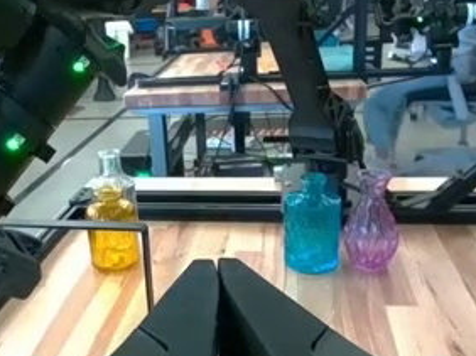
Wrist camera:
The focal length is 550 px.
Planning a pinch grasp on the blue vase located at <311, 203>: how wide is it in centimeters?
6.1 cm.
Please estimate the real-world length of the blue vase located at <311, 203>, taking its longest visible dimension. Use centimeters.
11.5 cm.
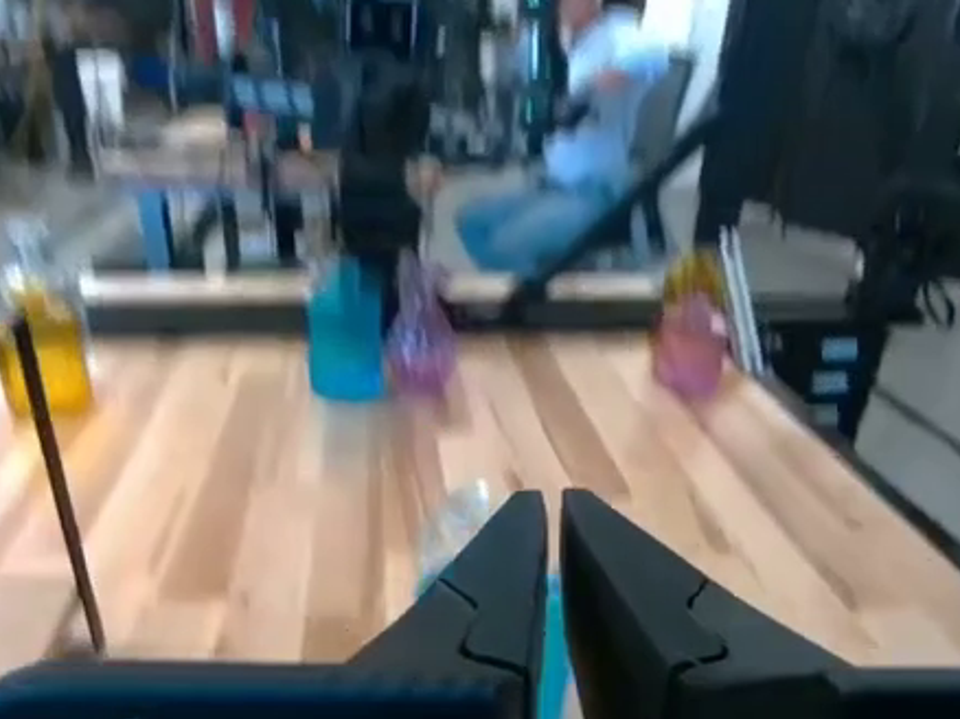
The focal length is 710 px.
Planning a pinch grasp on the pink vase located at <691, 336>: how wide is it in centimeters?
6.7 cm.
